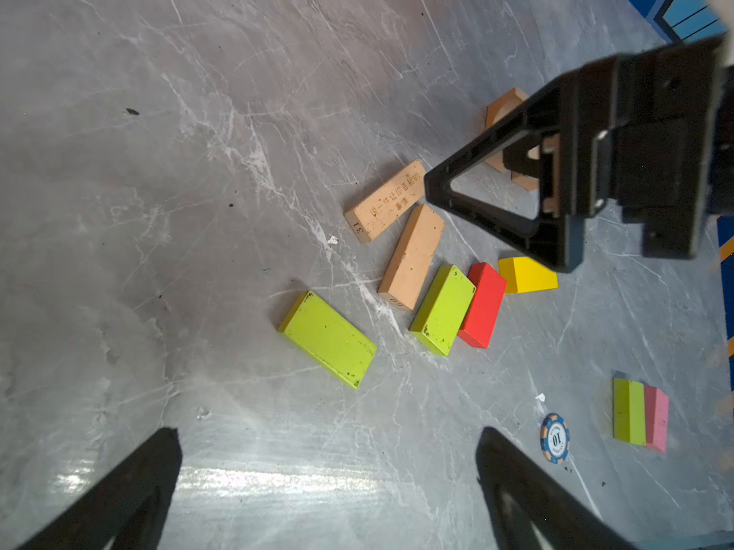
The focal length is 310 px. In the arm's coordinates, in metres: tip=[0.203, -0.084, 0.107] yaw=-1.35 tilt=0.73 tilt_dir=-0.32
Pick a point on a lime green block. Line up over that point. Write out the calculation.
Lime green block: at (313, 327)
Spot straight below the gripper: (254, 383)
Error right in the image ≈ 0.032 m
Error up in the image ≈ 0.031 m
Image right, in the arm's axes = (cos(yaw), sin(yaw)) = (cos(-1.35), sin(-1.35)) = (0.219, -0.976)
Image up, in the arm's axes = (-sin(yaw), cos(yaw)) = (0.976, 0.219)
Move = error right × image right + error up × image up = 0.032 × (0.219, -0.976) + 0.031 × (0.976, 0.219) = (0.037, -0.024) m
Target = tip + move = (0.203, -0.084) + (0.037, -0.024) = (0.240, -0.108) m
Length of the move = √(0.037² + (-0.024)²) = 0.044 m
Lined up before moving (within 0.02 m)? 0.044 ≥ 0.02, so no
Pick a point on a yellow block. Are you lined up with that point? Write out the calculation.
Yellow block: at (527, 276)
Spot straight below the gripper: (254, 383)
Error right in the image ≈ 0.239 m
Error up in the image ≈ 0.069 m
Image right, in the arm's axes = (cos(yaw), sin(yaw)) = (cos(-1.35), sin(-1.35)) = (0.219, -0.976)
Image up, in the arm's axes = (-sin(yaw), cos(yaw)) = (0.976, 0.219)
Move = error right × image right + error up × image up = 0.239 × (0.219, -0.976) + 0.069 × (0.976, 0.219) = (0.120, -0.218) m
Target = tip + move = (0.203, -0.084) + (0.120, -0.218) = (0.323, -0.302) m
Length of the move = √(0.120² + (-0.218)²) = 0.249 m
Lined up (within 0.02 m)? 0.249 ≥ 0.02, so no
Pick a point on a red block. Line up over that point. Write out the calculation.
Red block: at (478, 323)
Spot straight below the gripper: (254, 383)
Error right in the image ≈ 0.174 m
Error up in the image ≈ 0.031 m
Image right, in the arm's axes = (cos(yaw), sin(yaw)) = (cos(-1.35), sin(-1.35)) = (0.219, -0.976)
Image up, in the arm's axes = (-sin(yaw), cos(yaw)) = (0.976, 0.219)
Move = error right × image right + error up × image up = 0.174 × (0.219, -0.976) + 0.031 × (0.976, 0.219) = (0.068, -0.163) m
Target = tip + move = (0.203, -0.084) + (0.068, -0.163) = (0.271, -0.247) m
Length of the move = √(0.068² + (-0.163)²) = 0.177 m
Lined up before moving (within 0.02 m)? 0.177 ≥ 0.02, so no
